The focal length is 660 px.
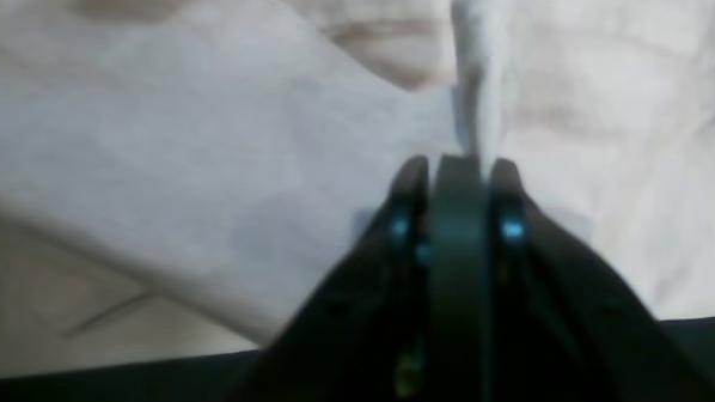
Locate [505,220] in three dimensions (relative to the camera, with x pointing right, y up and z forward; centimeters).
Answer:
(2.2, -0.3, 9.7)

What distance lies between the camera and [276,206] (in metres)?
0.180

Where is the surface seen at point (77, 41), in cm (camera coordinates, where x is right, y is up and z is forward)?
(-6.6, 3.8, 17.6)

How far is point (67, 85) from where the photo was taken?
0.178 m

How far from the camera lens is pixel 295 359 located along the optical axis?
77 millimetres

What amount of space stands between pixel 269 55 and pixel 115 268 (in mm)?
72

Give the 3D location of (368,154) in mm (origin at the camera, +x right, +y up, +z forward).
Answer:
(4, 12, 174)

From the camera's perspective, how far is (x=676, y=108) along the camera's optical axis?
6.57 inches

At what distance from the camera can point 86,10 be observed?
0.174 metres

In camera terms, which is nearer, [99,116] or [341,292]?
[341,292]

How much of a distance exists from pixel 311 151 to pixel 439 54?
41mm

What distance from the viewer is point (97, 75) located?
178 millimetres

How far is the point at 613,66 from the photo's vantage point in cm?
16.6

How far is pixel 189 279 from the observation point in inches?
7.41

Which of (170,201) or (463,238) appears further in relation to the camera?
(170,201)

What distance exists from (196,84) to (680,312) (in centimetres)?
14.5

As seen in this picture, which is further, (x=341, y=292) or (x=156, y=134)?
(x=156, y=134)

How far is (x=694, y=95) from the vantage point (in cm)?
16.6

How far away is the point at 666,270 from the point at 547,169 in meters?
0.046

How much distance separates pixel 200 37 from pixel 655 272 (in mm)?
136

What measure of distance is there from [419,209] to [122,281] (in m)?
0.117
